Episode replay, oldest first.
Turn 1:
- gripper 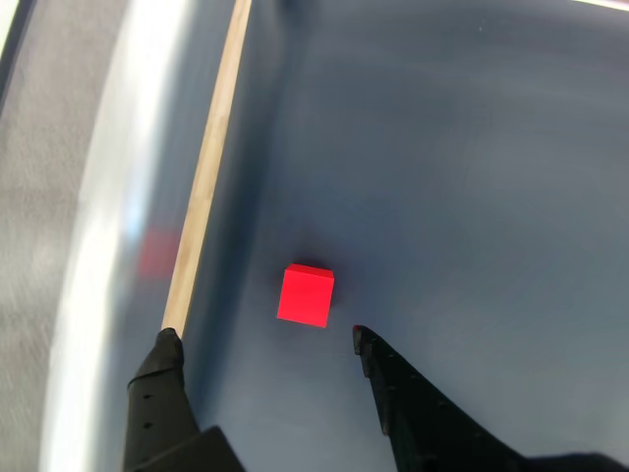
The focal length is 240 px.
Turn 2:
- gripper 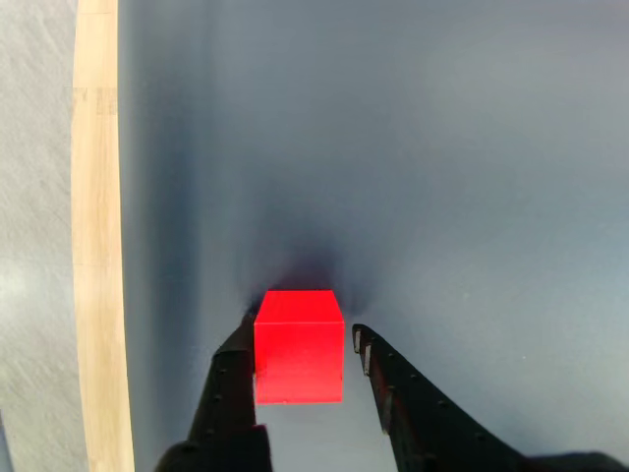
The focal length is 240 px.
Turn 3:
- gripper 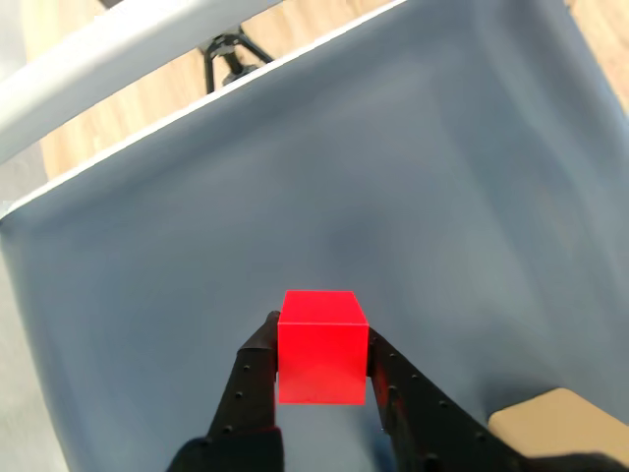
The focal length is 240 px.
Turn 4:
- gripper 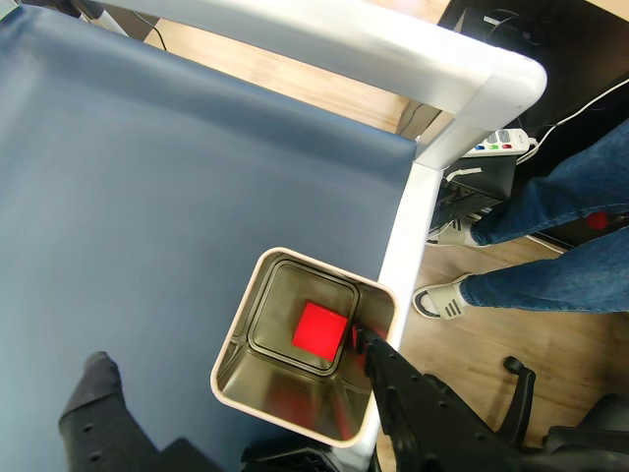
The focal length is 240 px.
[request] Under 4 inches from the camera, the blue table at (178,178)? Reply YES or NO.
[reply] NO
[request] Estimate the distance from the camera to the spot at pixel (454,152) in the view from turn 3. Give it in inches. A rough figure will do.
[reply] I'd estimate 7 inches.
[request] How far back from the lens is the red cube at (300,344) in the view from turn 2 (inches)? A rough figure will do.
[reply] Roughly 4 inches.
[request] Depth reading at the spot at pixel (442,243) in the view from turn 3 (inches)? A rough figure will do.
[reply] That's 8 inches.
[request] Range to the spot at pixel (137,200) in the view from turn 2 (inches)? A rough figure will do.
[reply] It's roughly 5 inches from the lens.
